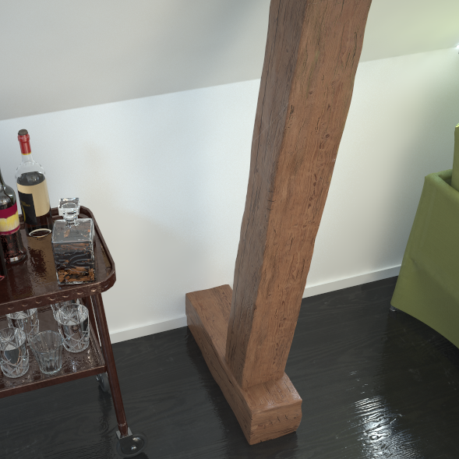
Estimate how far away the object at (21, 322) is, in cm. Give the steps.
Edge pixels: (27, 309), (27, 342)
True span ≈ 9.7 cm
Span in pixels = 342 - 309 = 33 px
Focal length ≈ 690 px
Depth = focal length · true span / span in pixels = 690 · 9.7 / 33 = 202.8 cm
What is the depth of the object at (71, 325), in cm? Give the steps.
Edge pixels: (72, 303), (72, 352)
True span ≈ 14.3 cm
Span in pixels = 352 - 303 = 49 px
Depth = focal length · true span / span in pixels = 690 · 14.3 / 49 = 201.4 cm
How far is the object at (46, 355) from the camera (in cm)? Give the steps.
Edge pixels: (48, 330), (48, 375)
True span ≈ 12.6 cm
Span in pixels = 375 - 330 = 45 px
Depth = focal length · true span / span in pixels = 690 · 12.6 / 45 = 193.2 cm
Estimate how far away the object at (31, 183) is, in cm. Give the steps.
Edge pixels: (23, 129), (40, 236)
True span ≈ 29.6 cm
Span in pixels = √((40 - 23)² + (236 - 129)²) = 108 px
Depth = focal length · true span / span in pixels = 690 · 29.6 / 108 = 189.1 cm
